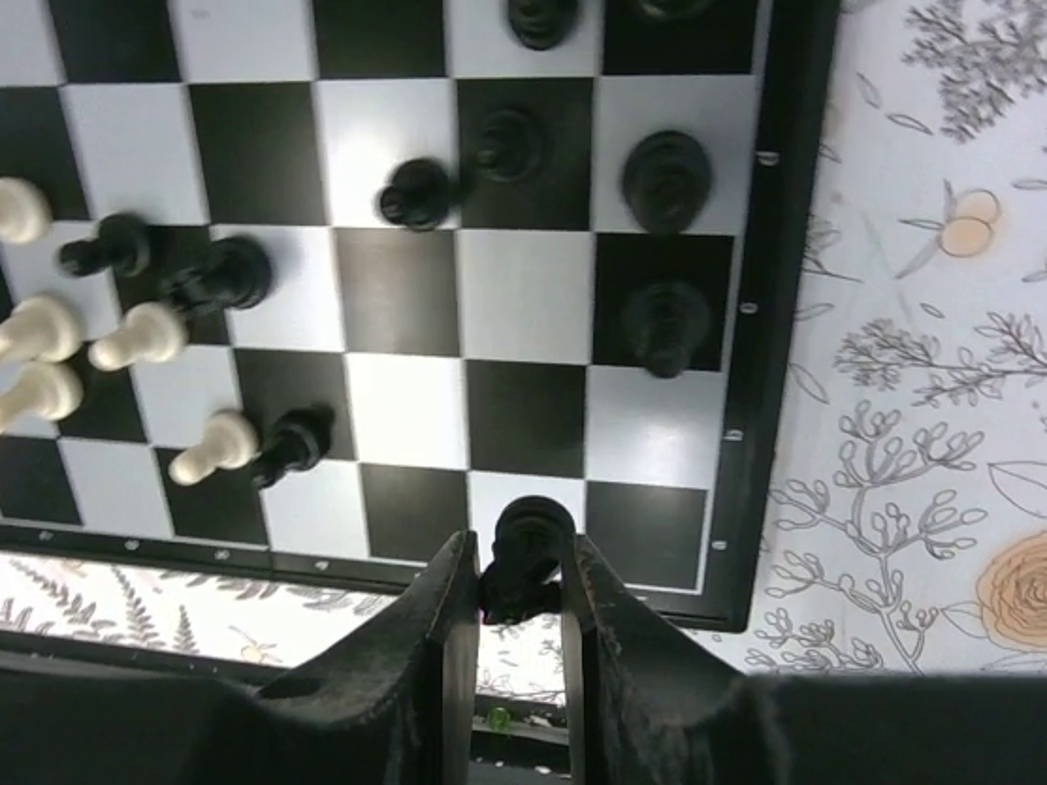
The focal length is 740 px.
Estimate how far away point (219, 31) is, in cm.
16.3
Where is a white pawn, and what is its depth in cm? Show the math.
Pixel: (226, 447)
Edge pixels: (185, 484), (248, 421)
Size in pixels = √((248 − 185)² + (484 − 421)²) = 89 px
True size ≈ 2.4 cm
Distance = focal length × true size ÷ size in pixels = 740 × 2.4 ÷ 89 = 20.0 cm
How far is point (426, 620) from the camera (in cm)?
10.0
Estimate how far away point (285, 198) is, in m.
0.176
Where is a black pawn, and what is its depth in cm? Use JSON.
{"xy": [117, 245], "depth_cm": 18.0}
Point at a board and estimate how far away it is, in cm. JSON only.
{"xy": [466, 352], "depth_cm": 18.5}
